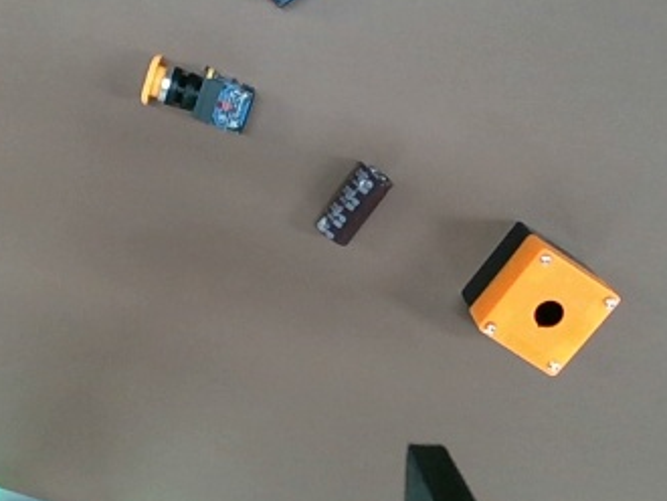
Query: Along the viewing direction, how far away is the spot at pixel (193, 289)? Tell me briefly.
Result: Roughly 25 inches from the viewpoint.
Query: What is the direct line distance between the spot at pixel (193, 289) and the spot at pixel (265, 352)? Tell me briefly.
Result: I get 3 inches.
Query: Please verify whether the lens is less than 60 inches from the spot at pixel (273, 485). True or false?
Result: True
